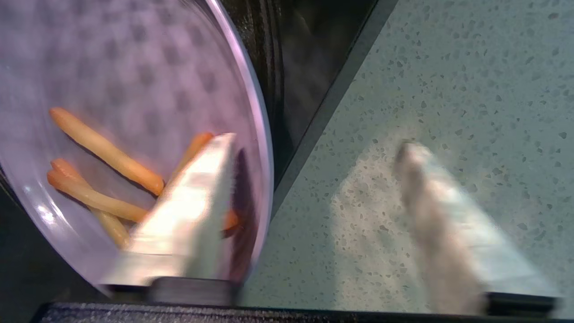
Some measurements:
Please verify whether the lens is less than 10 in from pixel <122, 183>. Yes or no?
yes
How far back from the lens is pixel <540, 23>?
~5 in
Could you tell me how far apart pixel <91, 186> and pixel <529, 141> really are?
~10 in
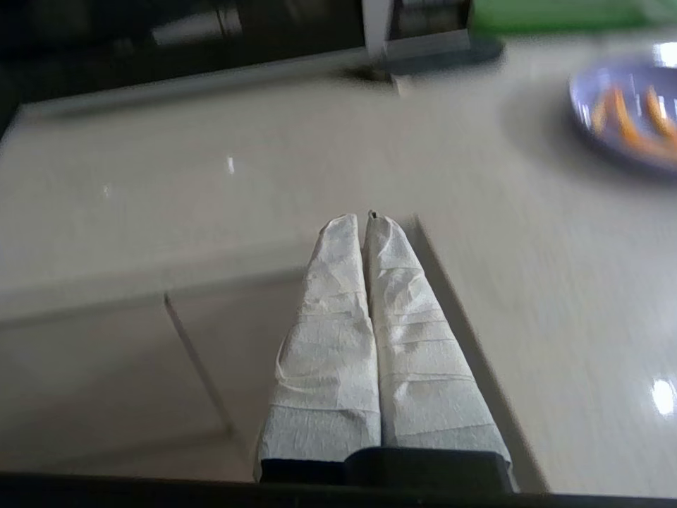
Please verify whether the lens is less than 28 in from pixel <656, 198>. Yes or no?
yes
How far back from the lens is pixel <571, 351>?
~11 in
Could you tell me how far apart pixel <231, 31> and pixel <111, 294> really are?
~11 in
